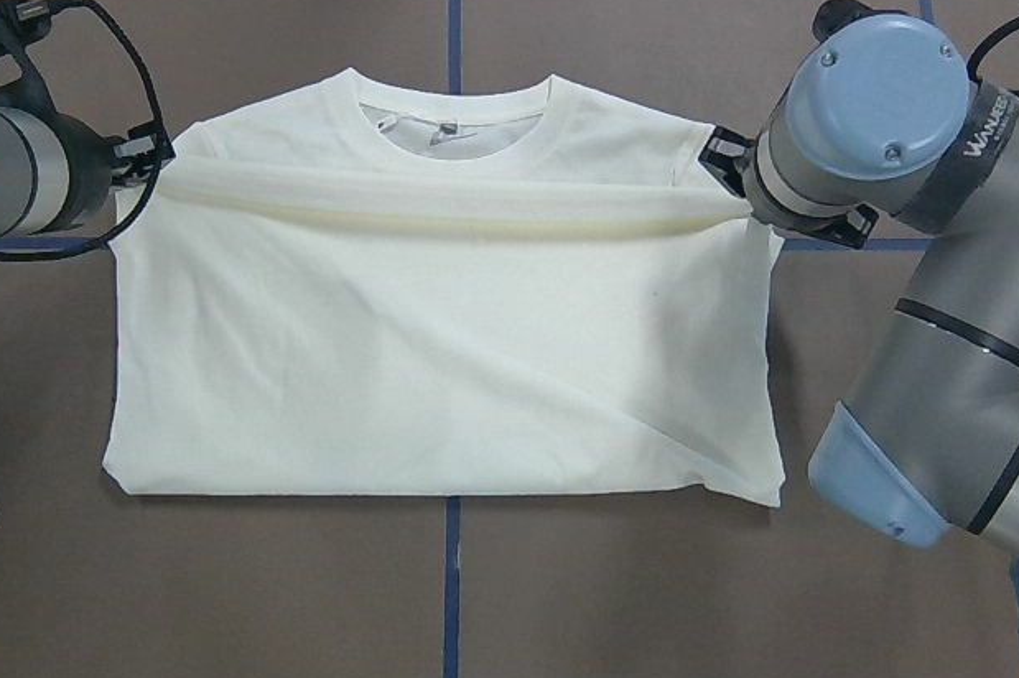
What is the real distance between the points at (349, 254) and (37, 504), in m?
0.290
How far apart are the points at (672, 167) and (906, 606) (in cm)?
37.8
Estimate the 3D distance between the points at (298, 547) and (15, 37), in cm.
37.7
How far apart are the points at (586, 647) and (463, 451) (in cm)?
16.1
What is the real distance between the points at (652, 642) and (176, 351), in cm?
39.9
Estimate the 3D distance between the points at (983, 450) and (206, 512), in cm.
51.7
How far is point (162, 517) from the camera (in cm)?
82.1
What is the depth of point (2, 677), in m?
0.780
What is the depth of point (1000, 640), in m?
0.794
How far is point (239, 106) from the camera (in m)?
0.938
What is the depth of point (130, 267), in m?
0.872
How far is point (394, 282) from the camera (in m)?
0.876
